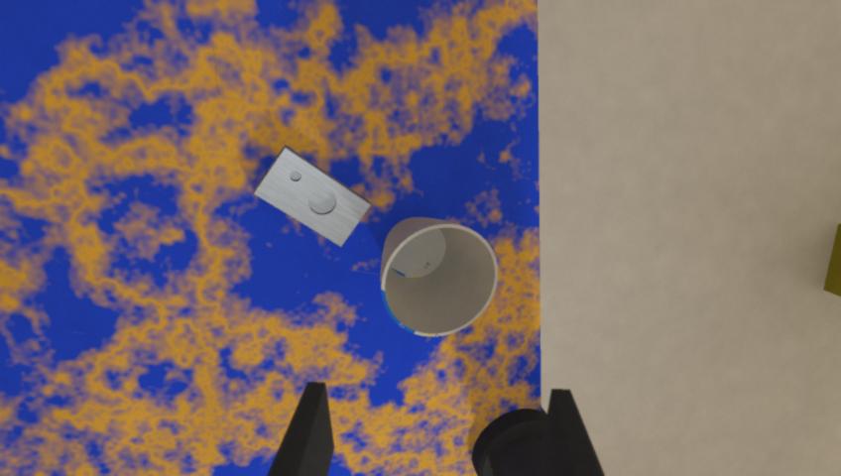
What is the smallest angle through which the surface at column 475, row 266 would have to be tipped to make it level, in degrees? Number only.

78

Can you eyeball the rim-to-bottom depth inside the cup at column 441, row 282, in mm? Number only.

63

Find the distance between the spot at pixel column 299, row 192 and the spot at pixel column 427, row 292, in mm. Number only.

118

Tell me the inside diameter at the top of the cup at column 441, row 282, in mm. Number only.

74

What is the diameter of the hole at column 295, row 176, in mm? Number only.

7

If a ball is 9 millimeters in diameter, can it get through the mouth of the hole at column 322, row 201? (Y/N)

Y

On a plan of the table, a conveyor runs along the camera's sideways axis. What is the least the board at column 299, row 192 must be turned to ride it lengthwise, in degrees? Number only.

38

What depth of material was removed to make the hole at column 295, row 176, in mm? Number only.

6

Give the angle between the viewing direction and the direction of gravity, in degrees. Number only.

24

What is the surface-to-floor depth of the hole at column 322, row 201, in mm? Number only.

4

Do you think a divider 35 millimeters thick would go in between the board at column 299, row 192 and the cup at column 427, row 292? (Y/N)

N

